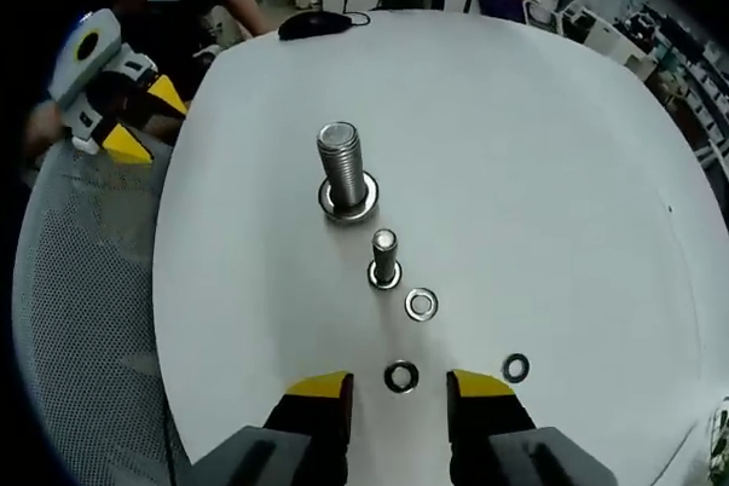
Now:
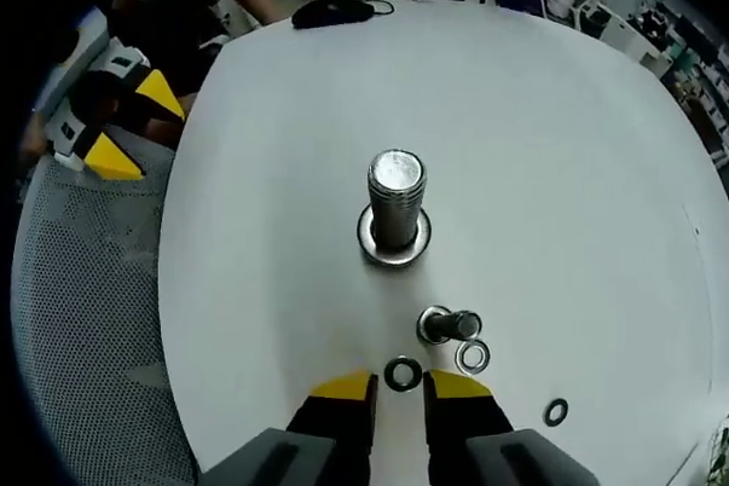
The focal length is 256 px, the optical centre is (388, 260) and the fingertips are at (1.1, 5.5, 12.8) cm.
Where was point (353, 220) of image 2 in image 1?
[316, 189]
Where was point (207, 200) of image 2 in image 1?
[201, 186]
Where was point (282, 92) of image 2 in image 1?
[268, 95]
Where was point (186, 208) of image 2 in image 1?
[183, 195]
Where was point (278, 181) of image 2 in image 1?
[266, 173]
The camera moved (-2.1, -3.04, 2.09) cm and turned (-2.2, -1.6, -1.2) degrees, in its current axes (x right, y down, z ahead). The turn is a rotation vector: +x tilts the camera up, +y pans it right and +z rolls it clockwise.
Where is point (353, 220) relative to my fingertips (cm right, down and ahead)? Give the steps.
Match in image 1: (316, 189)
Lens distortion: too large to triangulate
Estimated depth ≈ 14.3 cm
Right of the camera = (x - centre x) * depth / focal length = (353 - 388) * 14.3 / 256 = -2.0 cm
Down from the camera = (y - centre y) * depth / focal length = (220 - 260) * 14.3 / 256 = -2.2 cm
Offset = (right, down, depth) - fingertips = (-2.0, -2.2, 14.3) - (1.1, 5.5, 12.8) = (-3.1, -7.7, 1.5) cm
Between the fingers? no
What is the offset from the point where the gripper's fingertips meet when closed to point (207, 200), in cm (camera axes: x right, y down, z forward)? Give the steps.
Match in image 1: (201, 186)
Lens distortion: too large to triangulate
Estimated depth ≈ 15.1 cm
Right of the camera ≈ -13.5 cm
Down from the camera ≈ -4.5 cm
Offset = (right, down, depth) - fingertips = (-13.5, -4.5, 15.1) - (1.1, 5.5, 12.8) = (-14.6, -10.0, 2.3) cm
Between the fingers? no
